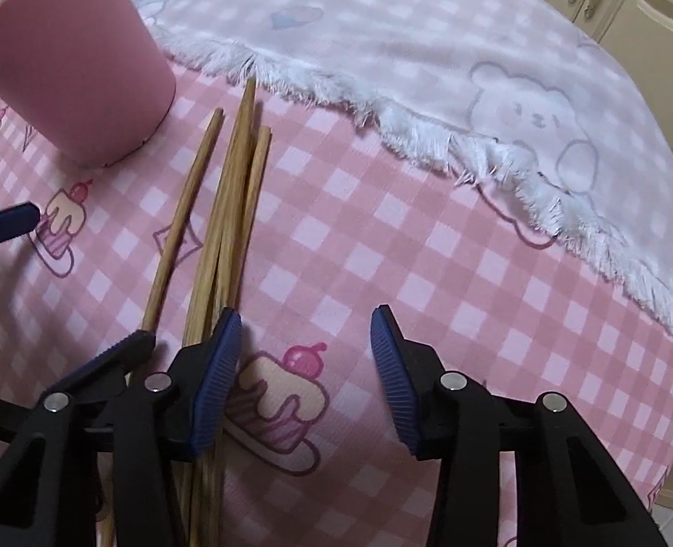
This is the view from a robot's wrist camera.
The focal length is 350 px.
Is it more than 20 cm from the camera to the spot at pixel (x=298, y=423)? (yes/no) no
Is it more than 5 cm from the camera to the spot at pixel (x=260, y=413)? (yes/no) yes
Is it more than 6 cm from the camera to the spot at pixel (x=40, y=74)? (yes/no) yes
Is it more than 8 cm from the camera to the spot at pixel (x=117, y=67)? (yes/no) yes
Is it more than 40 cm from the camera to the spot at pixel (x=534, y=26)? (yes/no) no
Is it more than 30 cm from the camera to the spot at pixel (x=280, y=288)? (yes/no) no
